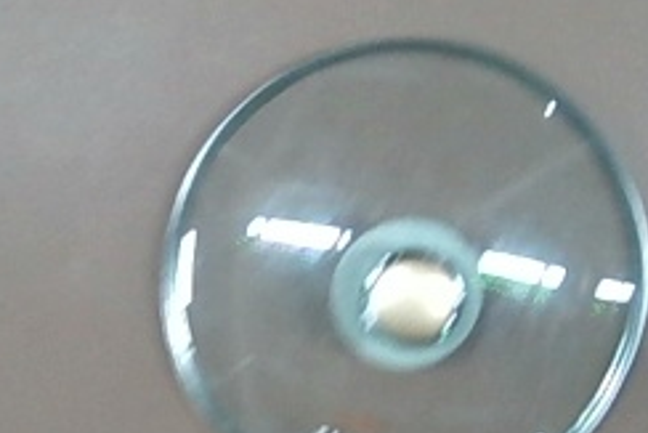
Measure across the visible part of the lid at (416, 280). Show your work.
Physical size ≈ 24.3 cm
Endpoints: (191, 168), (621, 383)
Size in pixels = √((621 − 191)² + (383 − 168)²) = 481 px
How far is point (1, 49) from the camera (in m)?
0.52
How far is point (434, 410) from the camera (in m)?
0.53
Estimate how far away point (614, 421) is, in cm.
52.3
